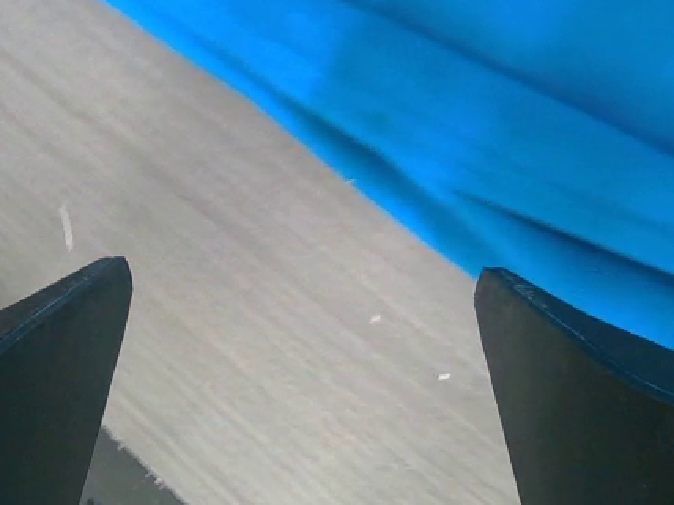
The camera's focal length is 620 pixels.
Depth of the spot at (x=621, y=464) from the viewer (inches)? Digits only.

3.3

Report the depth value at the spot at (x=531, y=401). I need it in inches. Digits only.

4.6

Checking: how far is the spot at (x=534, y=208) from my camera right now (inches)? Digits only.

8.0

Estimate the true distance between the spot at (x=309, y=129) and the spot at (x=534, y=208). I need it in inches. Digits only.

3.3

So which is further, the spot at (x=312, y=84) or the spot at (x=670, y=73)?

spot at (x=312, y=84)

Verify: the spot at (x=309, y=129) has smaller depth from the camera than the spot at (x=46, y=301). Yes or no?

no

